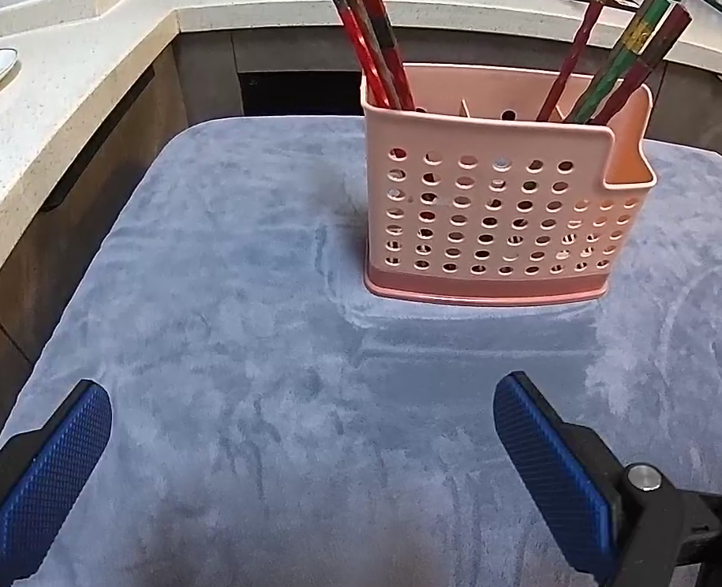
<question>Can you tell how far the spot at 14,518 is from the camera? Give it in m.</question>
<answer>That's 0.061 meters.</answer>
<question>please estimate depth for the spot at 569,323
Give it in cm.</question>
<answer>About 32.1 centimeters from the camera.</answer>
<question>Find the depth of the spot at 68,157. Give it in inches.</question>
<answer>The camera is 15.2 inches from the spot at 68,157.</answer>
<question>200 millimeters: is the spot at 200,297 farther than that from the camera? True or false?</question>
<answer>true</answer>
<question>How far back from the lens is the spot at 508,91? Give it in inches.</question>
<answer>Roughly 10.8 inches.</answer>
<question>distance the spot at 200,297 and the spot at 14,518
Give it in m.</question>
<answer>I'd say 0.283 meters.</answer>
